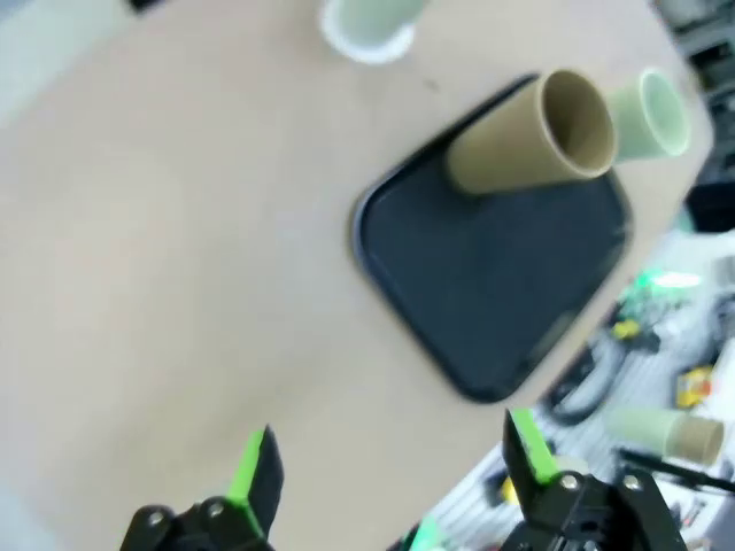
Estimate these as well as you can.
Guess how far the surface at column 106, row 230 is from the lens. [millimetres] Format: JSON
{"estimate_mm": 317}
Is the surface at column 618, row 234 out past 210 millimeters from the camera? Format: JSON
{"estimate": true}
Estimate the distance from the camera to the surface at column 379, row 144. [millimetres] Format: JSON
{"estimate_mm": 385}
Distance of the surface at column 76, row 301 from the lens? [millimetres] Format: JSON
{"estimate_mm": 309}
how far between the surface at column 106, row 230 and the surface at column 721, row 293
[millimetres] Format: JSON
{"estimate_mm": 954}
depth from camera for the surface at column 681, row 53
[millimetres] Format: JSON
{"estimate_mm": 546}
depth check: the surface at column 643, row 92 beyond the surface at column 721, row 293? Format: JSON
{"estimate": false}
